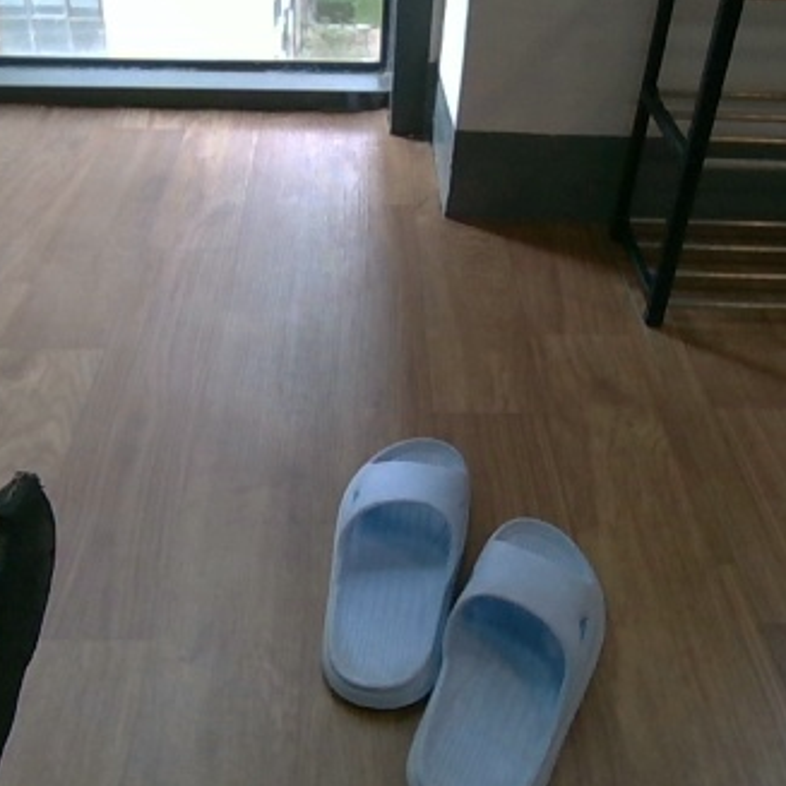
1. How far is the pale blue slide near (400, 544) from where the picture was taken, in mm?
roughly 700 mm
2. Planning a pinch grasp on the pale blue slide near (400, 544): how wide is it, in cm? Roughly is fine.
roughly 9 cm
